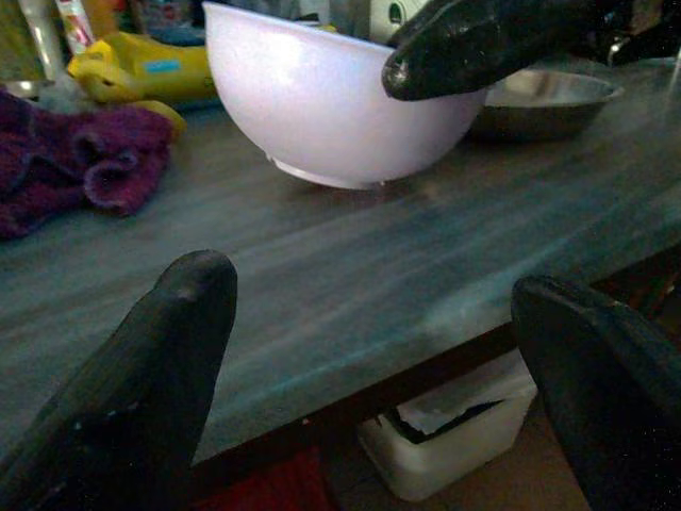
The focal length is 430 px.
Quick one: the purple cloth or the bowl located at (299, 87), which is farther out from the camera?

The purple cloth.

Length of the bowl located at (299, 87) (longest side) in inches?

Around 4in.

